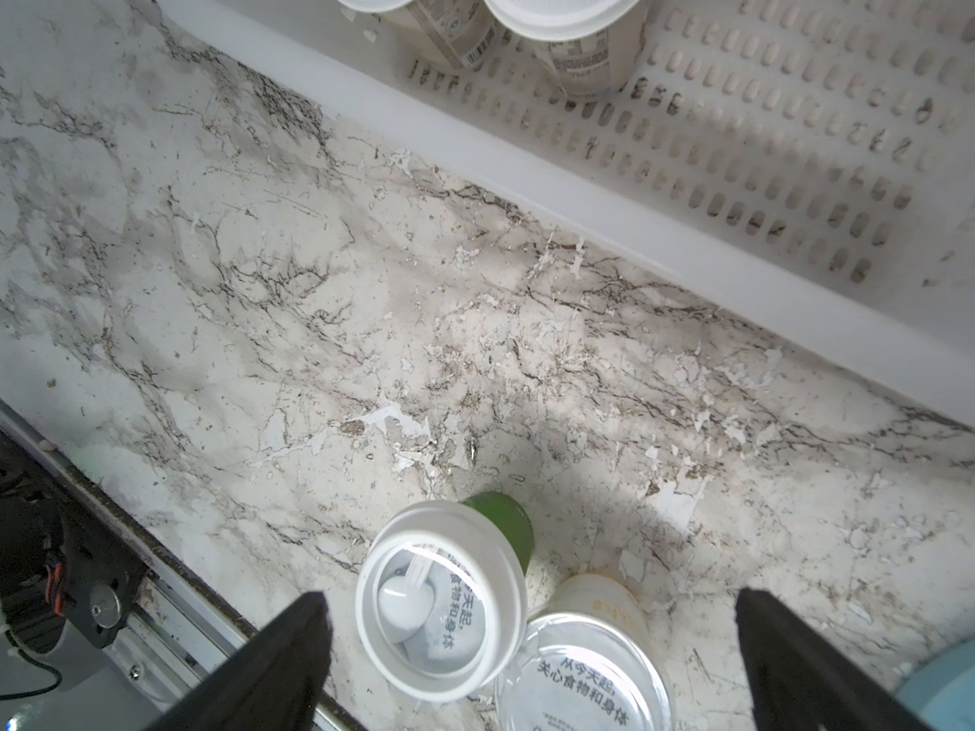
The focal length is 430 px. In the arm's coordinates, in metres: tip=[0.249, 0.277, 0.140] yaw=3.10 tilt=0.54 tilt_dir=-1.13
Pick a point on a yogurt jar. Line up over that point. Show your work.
Yogurt jar: pixel (590, 35)
Spot straight below the gripper: (592, 483)
Gap right in the image ~ 0.005 m
Gap up in the image ~ 0.164 m
Image right, in the arm's axes = (cos(yaw), sin(yaw)) = (cos(3.10), sin(3.10)) = (-0.999, 0.042)
Image up, in the arm's axes = (-sin(yaw), cos(yaw)) = (-0.042, -0.999)
Move = gap right * image right + gap up * image up = 0.005 * (-0.999, 0.042) + 0.164 * (-0.042, -0.999) = (-0.012, -0.164) m
New position = tip + move = (0.249, 0.277) + (-0.012, -0.164) = (0.237, 0.113) m
Distance to move = sqrt((-0.012)**2 + (-0.164)**2) = 0.164 m
Already lined up (within 0.02 m)? 0.164 >= 0.02, so no
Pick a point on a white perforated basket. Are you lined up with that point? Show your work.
White perforated basket: pixel (860, 165)
Spot straight below the gripper: (592, 483)
Gap right in the image ~ 0.114 m
Gap up in the image ~ 0.139 m
Image right, in the arm's axes = (cos(yaw), sin(yaw)) = (cos(3.10), sin(3.10)) = (-0.999, 0.042)
Image up, in the arm's axes = (-sin(yaw), cos(yaw)) = (-0.042, -0.999)
Move = gap right * image right + gap up * image up = 0.114 * (-0.999, 0.042) + 0.139 * (-0.042, -0.999) = (-0.120, -0.134) m
New position = tip + move = (0.249, 0.277) + (-0.120, -0.134) = (0.129, 0.143) m
Distance to move = sqrt((-0.120)**2 + (-0.134)**2) = 0.180 m
Lined up (within 0.02 m)? 0.180 >= 0.02, so no
